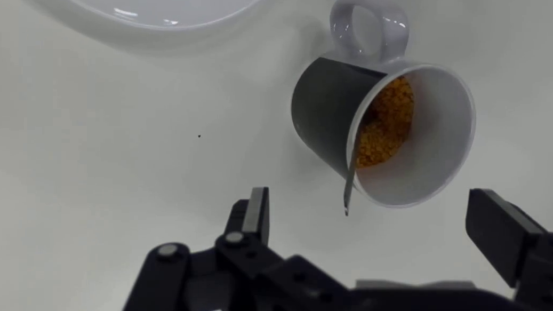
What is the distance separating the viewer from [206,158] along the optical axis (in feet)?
0.923

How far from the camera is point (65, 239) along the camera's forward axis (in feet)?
0.885

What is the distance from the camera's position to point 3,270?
0.264m

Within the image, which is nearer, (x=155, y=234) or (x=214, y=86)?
(x=214, y=86)

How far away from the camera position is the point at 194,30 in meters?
0.249

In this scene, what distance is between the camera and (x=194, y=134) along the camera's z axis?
272 millimetres

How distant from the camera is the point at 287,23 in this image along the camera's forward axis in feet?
0.871

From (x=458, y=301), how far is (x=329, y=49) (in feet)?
0.757

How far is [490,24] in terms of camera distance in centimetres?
31.9

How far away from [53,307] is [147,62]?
199 millimetres

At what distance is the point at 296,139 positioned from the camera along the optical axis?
29.9 centimetres

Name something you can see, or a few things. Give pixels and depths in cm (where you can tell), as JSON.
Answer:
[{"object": "spoon", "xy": [349, 184]}, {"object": "dark-and-white mug", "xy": [331, 113], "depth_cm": 21.2}]

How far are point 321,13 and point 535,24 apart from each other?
222 mm

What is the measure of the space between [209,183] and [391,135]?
143 mm

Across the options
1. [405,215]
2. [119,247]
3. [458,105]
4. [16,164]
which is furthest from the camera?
[405,215]

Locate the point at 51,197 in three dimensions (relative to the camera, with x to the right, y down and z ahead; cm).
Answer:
(-15.3, 2.9, 25.7)

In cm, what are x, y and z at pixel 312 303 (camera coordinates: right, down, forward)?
(0.8, 3.3, 8.1)
